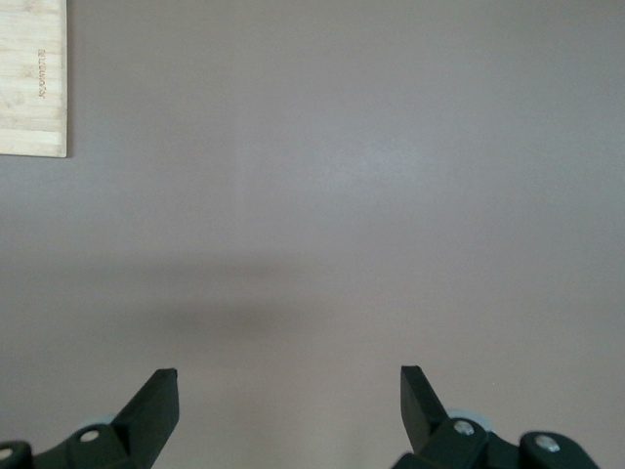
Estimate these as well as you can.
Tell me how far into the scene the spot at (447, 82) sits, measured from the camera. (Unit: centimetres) 58.2 cm
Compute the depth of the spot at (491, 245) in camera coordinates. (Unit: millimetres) 606 mm
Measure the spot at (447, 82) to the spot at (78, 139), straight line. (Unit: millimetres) 578 mm
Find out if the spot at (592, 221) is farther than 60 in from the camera no
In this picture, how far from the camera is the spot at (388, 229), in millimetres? 601 mm
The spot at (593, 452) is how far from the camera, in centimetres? 63.8 cm
